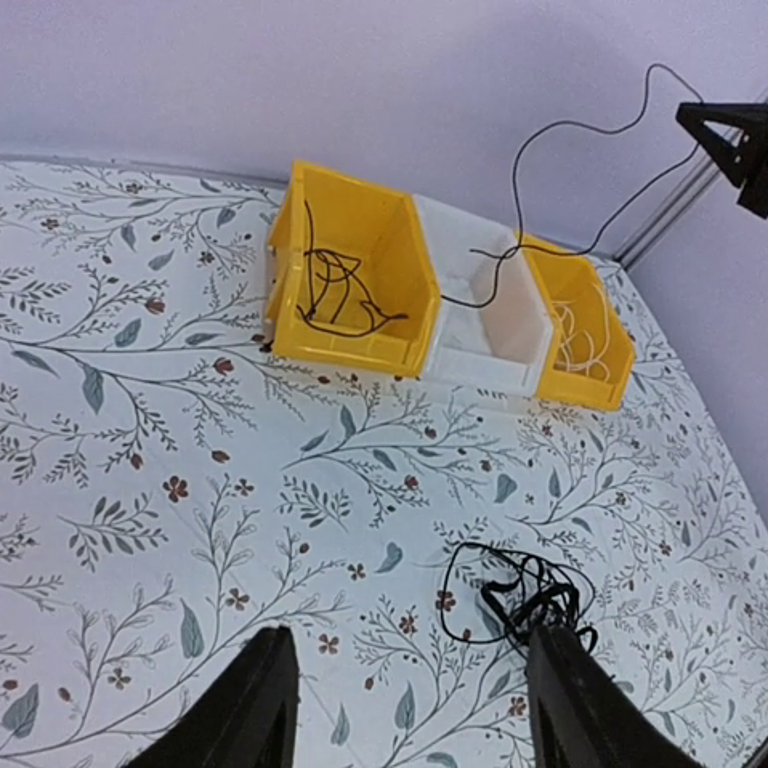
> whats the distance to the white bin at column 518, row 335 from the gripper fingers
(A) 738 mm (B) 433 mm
(B)
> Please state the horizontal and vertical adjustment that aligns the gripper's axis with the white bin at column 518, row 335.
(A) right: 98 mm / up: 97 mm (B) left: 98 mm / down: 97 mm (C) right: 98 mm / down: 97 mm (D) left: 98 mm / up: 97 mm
(C)
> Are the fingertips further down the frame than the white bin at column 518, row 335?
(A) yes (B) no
(A)
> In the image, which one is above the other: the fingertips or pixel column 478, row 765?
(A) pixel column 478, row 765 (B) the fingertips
(B)
